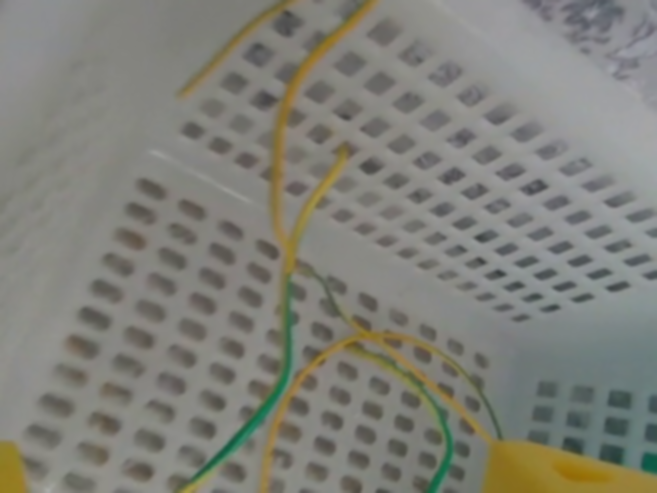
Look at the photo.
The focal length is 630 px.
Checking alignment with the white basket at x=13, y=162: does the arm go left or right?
Left.

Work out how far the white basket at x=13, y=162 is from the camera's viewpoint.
4.0 in.

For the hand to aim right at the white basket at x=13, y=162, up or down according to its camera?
Up.

